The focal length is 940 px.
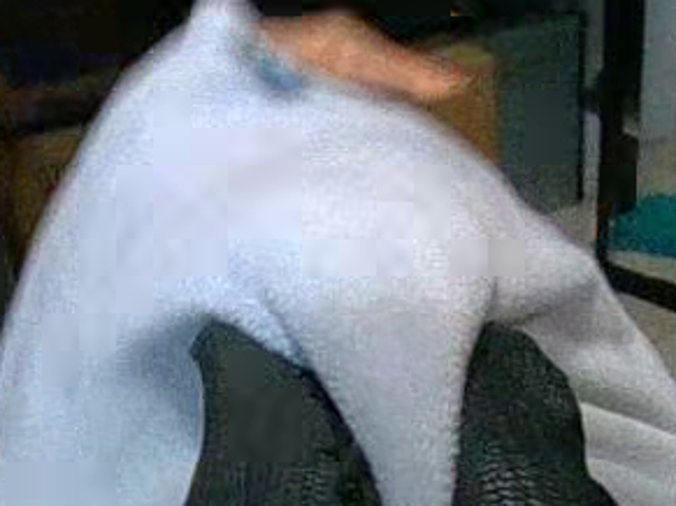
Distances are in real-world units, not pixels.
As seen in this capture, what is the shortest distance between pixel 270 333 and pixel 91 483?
0.044m

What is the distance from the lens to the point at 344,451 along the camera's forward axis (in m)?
0.066

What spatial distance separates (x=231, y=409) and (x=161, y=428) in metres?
0.030

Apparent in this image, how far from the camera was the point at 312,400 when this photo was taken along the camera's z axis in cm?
7.1

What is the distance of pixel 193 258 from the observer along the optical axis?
94mm

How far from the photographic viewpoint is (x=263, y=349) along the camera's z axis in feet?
0.255

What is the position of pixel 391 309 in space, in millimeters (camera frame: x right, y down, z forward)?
(4, 5, 75)

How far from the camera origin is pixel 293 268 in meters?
0.081

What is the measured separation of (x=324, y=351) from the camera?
74 millimetres

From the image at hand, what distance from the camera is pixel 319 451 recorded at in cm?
6.6

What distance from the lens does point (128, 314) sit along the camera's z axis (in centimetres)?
10.0

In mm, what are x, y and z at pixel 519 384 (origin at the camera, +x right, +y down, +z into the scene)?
(14, 10, 73)

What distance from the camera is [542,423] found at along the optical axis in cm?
7.0

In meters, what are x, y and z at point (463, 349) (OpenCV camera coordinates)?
(0.010, 0.008, 0.074)
